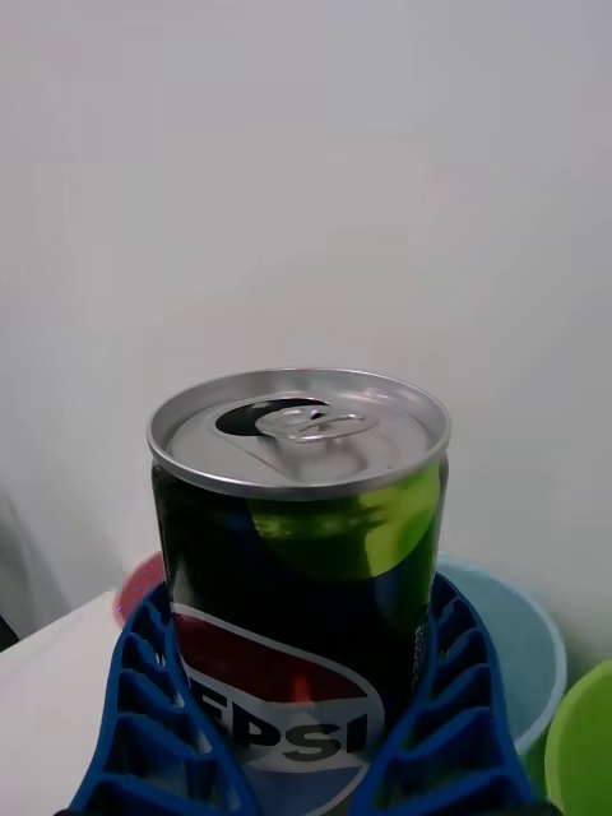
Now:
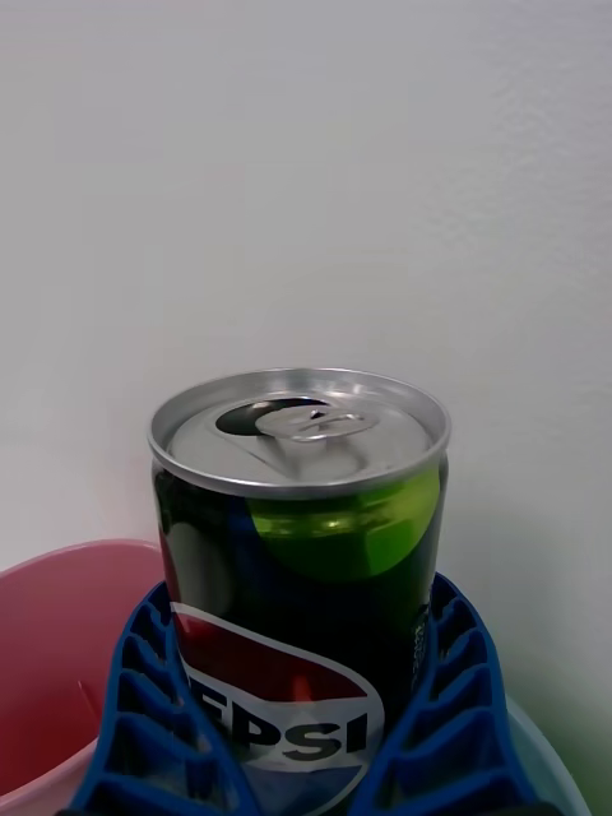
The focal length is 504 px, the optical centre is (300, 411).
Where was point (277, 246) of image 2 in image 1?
[378, 318]
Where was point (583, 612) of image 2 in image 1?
[575, 539]
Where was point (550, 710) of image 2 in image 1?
[566, 621]
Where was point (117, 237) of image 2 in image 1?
[279, 314]
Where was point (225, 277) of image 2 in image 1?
[346, 336]
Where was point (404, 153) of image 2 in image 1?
[447, 268]
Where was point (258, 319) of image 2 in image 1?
[366, 361]
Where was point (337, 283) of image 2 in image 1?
[413, 338]
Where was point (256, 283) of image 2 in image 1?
[365, 339]
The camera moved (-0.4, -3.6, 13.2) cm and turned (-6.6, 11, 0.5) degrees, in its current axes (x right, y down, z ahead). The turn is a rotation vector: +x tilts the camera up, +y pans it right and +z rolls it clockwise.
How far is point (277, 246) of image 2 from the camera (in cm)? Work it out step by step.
Same point in image 1: (378, 318)
Lens distortion: small
With the camera's turn undone = (378, 318) rotated by (6.6, -11, -0.5) degrees = (280, 257)
Disparity in y = 257 − 246 = 11 px
Pixels from centre = 257 − 411 = -154 px
Depth = (focal length × move down − pixels from centre × move ahead) ÷ disparity = (504 × (-3.6) − (-154) × 13.2) ÷ 11 = (-1814.4 − (-2032.8)) ÷ 11 = 218.4 ÷ 11 = 19.9 cm
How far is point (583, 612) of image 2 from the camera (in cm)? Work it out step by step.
Same point in image 1: (575, 539)
Lens distortion: small
With the camera's turn undone = (575, 539) rotated by (6.6, -11, -0.5) degrees = (457, 469)
Disparity in y = 469 − 612 = -143 px
Pixels from centre = 469 − 411 = 58 px
Depth = (focal length × move down − pixels from centre × move ahead) ÷ disparity = (504 × (-3.6) − 58 × 13.2) ÷ (-143) = (-1814.4 − 765.6) ÷ (-143) = -2580 ÷ (-143) = 18.0 cm
